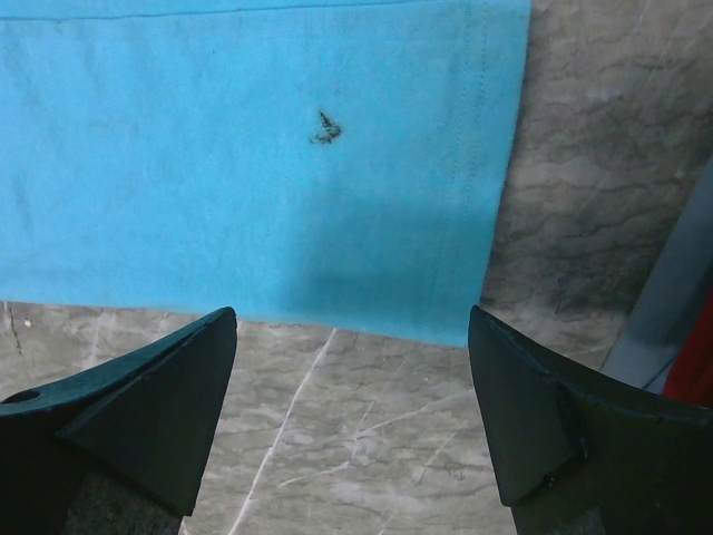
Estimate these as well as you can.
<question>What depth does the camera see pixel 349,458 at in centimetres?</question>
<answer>22.5 centimeters</answer>
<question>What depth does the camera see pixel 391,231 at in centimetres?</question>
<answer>17.8 centimeters</answer>
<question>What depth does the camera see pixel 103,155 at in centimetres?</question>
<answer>18.1 centimeters</answer>
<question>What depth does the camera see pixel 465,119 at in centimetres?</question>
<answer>15.9 centimeters</answer>
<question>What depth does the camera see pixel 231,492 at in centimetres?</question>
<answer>24.5 centimeters</answer>
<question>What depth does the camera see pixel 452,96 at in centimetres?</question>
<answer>15.6 centimeters</answer>
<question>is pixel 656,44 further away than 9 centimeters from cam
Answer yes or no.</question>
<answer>Yes</answer>
